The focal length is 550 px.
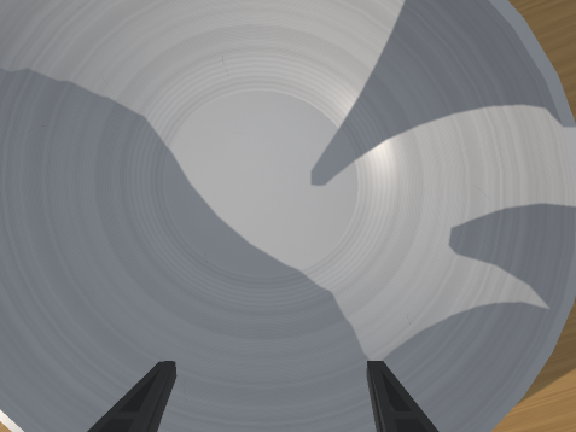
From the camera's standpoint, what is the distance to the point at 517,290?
16.6 cm

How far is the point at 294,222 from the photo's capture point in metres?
0.21

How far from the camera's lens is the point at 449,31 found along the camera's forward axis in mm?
149

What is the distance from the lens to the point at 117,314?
0.21 meters

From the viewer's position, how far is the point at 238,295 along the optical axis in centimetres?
22.1

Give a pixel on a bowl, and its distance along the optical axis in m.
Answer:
(244, 188), 0.209 m

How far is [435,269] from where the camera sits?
0.641 ft

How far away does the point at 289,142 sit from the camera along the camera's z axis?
0.664 feet

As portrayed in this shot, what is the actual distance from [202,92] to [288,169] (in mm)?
42

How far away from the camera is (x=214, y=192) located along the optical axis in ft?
0.69

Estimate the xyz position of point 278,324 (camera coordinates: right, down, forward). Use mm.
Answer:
(-4, 43, 219)

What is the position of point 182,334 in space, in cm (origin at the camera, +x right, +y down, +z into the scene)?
(-4.0, 4.6, 21.4)
